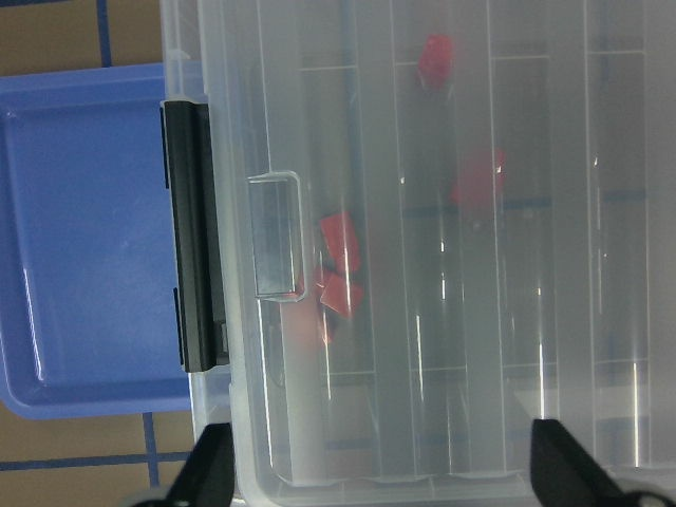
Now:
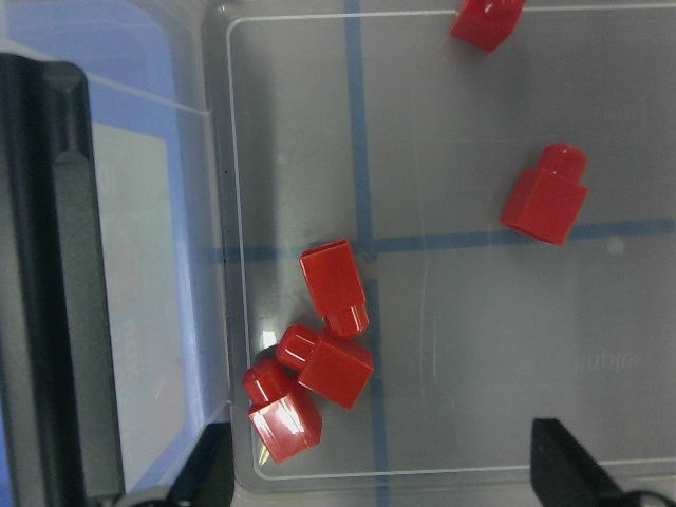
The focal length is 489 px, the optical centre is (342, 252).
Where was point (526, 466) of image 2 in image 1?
[474, 366]
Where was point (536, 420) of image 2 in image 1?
on the gripper
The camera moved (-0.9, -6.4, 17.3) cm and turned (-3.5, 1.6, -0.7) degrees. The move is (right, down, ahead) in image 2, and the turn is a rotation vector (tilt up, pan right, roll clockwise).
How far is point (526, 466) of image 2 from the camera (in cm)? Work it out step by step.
Match in image 1: (474, 366)
Lens distortion: small
Without the rotation = (474, 366) rotated by (3.5, -1.6, 0.7) degrees = (457, 336)
Parallax in y = 336 − 466 = -130 px
Pixels from centre = 336 − 252 = 84 px
Depth = (focal length × move down − pixels from centre × move ahead) / parallax = (489 × (-6.4) − 84 × 17.3) / (-130) = (-3129.6 − 1453.2) / (-130) = -4582.8 / (-130) = 35.3 cm
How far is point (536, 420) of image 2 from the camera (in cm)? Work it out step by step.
Match in image 1: it moves with the camera, so can't triangulate
Depth ≈ 14.3 cm
